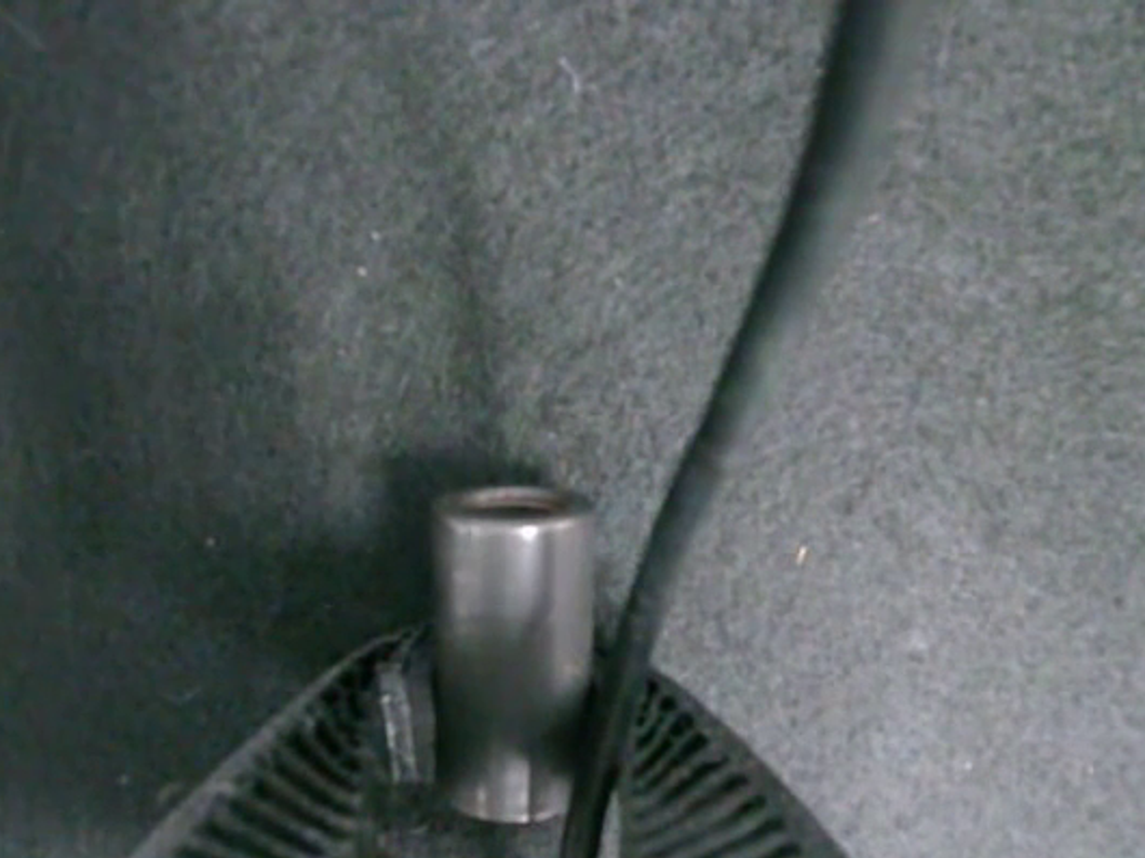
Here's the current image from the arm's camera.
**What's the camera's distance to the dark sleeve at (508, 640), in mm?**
The depth is 105 mm.

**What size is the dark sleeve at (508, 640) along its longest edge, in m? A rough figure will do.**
About 0.04 m, I think.

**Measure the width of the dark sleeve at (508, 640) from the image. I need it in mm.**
17 mm, roughly.

